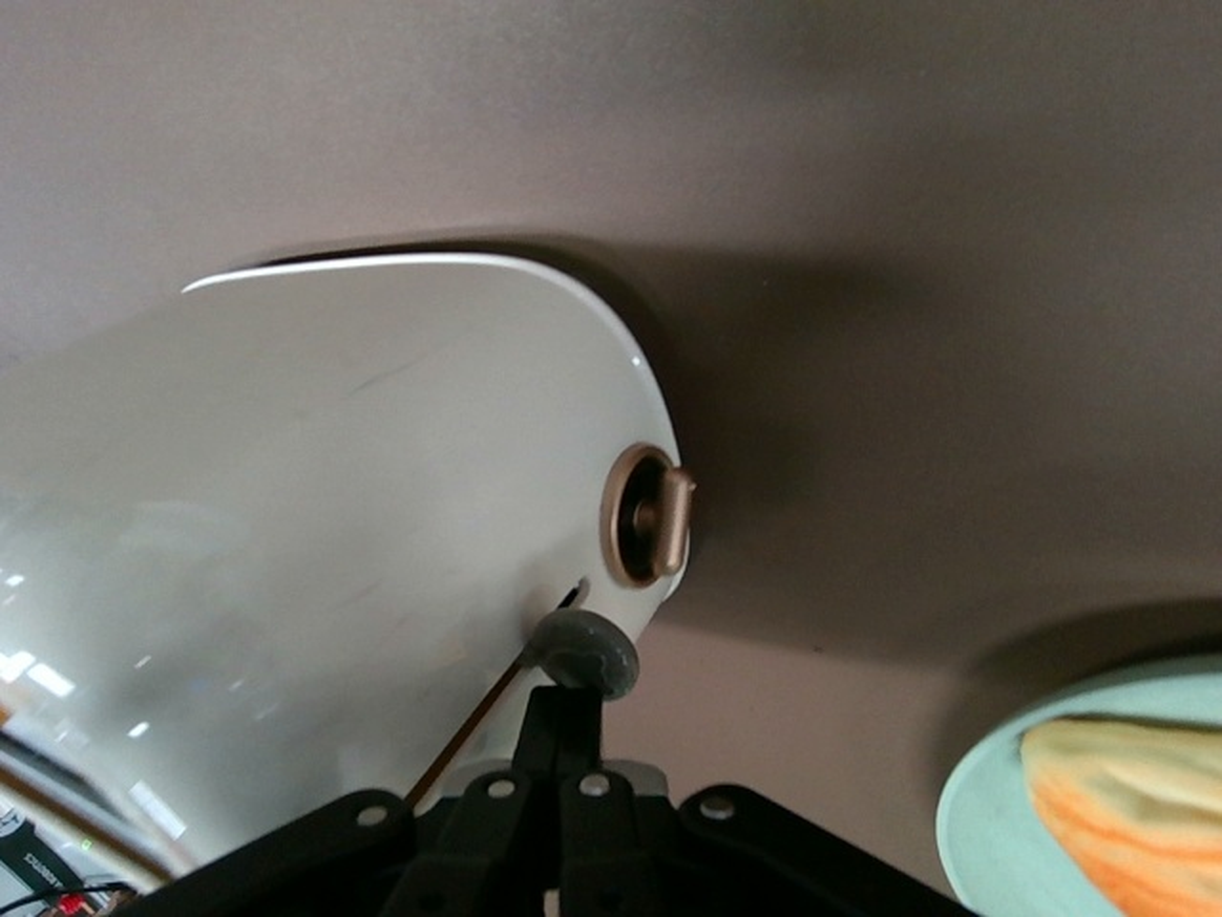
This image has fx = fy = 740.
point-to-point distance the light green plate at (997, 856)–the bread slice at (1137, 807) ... 77mm
